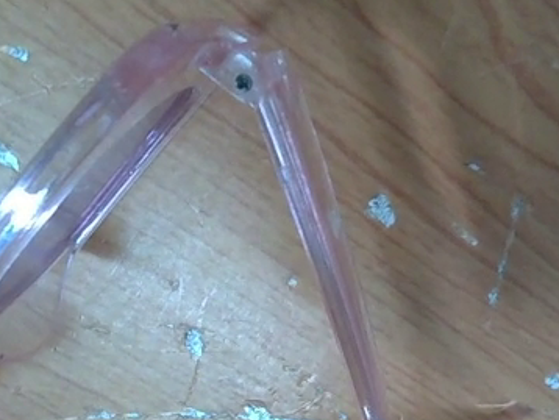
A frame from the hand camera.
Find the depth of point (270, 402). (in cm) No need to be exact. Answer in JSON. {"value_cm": 13}
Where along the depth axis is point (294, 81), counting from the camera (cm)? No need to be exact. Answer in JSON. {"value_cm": 10}
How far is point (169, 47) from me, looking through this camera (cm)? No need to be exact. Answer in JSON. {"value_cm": 11}
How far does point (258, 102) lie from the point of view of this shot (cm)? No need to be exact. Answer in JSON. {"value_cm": 11}
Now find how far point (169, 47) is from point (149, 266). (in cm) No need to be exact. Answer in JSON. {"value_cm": 4}
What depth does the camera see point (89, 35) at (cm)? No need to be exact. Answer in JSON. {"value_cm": 11}
